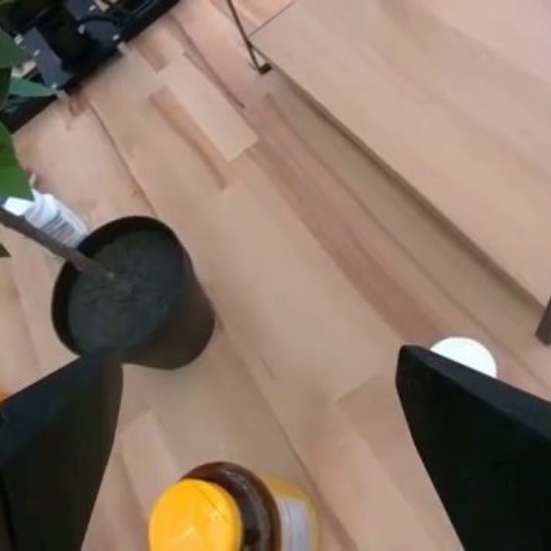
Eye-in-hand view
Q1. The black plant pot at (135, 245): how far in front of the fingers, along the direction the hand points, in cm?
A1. 29.9

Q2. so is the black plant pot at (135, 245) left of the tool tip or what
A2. Yes.

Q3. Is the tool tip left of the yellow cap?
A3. No.

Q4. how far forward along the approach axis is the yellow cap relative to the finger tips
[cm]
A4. 9.2

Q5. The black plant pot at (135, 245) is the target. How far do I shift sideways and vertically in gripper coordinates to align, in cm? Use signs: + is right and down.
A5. -8.0, 6.4

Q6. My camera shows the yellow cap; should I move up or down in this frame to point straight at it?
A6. down

